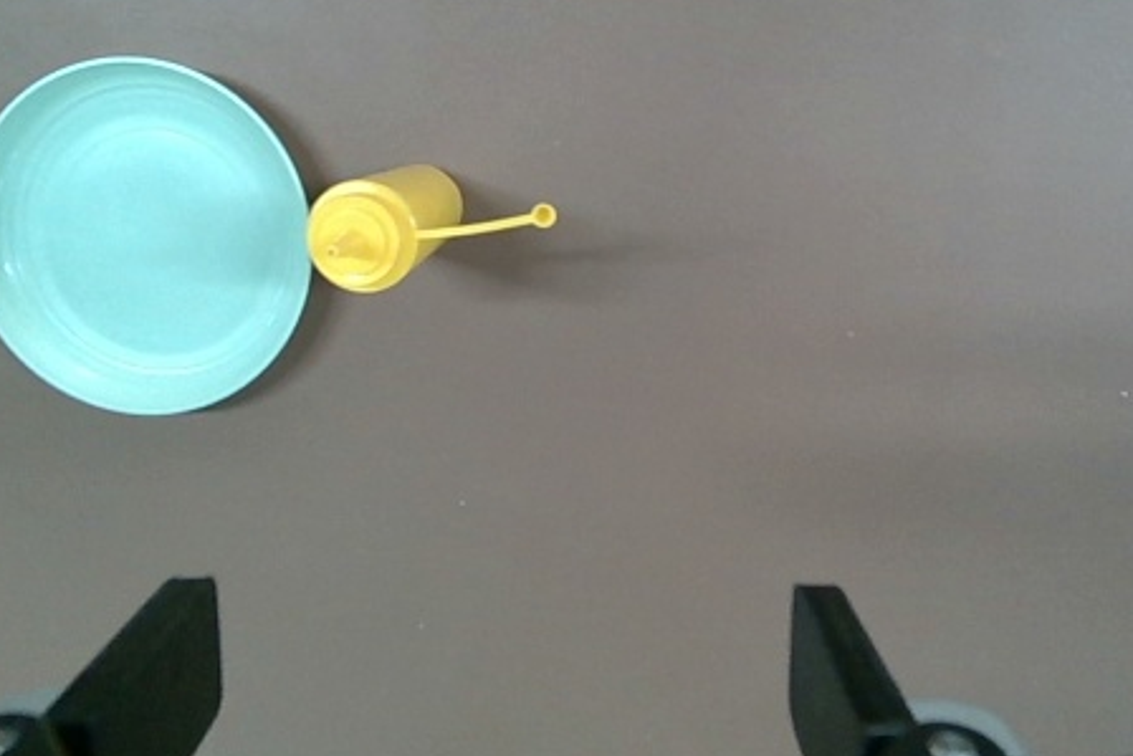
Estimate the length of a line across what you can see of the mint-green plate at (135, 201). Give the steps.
Physical size: about 19.8 cm
Edges: (136, 59), (136, 413)
Size in the image = 413 - 59 = 354 px
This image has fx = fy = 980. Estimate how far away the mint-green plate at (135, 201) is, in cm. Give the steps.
Distance = focal length * physical size / size in the image = 980 * 19.8 / 354 = 54.8 cm
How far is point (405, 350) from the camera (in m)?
0.563
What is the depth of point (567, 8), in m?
0.531
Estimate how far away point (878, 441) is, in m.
0.556
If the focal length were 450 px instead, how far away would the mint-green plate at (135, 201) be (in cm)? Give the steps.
Distance = focal length * physical size / size in the image = 450 * 19.8 / 354 = 25.2 cm
